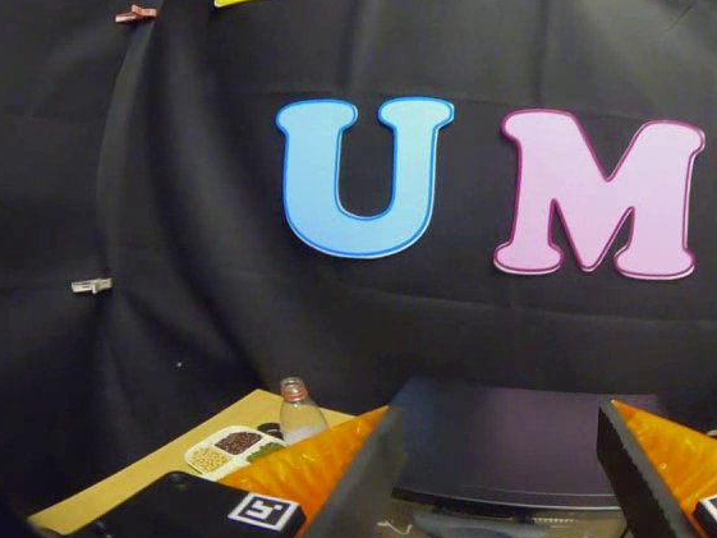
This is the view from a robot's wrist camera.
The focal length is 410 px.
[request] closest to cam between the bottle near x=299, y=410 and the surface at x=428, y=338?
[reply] bottle near x=299, y=410
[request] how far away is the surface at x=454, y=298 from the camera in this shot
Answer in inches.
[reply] 27.2
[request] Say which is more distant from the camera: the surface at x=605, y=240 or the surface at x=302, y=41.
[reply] surface at x=302, y=41
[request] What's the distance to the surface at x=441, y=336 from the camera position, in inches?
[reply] 28.4
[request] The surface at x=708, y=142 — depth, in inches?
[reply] 17.8
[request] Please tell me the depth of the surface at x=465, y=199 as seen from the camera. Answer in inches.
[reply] 25.0
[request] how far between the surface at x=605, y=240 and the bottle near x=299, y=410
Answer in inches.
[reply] 21.4
